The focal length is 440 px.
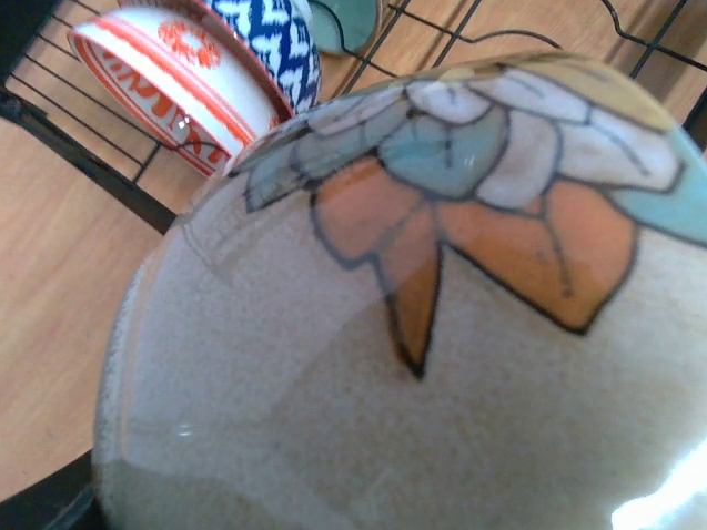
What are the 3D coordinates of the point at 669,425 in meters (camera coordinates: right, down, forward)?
(0.034, 0.017, 0.047)

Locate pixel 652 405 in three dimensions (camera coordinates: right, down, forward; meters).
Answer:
(0.032, 0.015, 0.047)

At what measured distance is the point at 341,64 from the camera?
264mm

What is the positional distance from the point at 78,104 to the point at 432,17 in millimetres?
263

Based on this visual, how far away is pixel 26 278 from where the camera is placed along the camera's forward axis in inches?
12.13

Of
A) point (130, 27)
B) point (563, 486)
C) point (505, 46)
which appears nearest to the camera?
point (563, 486)

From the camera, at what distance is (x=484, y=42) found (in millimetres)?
251

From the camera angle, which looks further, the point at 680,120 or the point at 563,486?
the point at 680,120

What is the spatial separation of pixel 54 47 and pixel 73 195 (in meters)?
0.124

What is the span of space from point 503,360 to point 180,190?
0.279 m

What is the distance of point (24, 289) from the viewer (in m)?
0.306

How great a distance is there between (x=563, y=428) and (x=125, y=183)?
0.812 feet

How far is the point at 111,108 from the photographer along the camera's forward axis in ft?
1.020

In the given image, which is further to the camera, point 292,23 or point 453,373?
point 292,23

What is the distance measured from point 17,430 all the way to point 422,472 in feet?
1.144

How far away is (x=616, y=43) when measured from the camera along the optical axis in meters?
0.234

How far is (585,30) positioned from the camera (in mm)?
238

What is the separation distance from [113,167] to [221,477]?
31.0 centimetres

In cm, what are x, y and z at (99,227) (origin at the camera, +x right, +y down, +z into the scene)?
(-17.8, -2.6, 30.0)

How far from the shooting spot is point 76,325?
11.49 inches

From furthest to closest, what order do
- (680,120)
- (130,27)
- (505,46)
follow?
1. (505,46)
2. (680,120)
3. (130,27)

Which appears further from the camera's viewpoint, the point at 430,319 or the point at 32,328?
the point at 32,328

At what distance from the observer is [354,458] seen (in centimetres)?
4.9
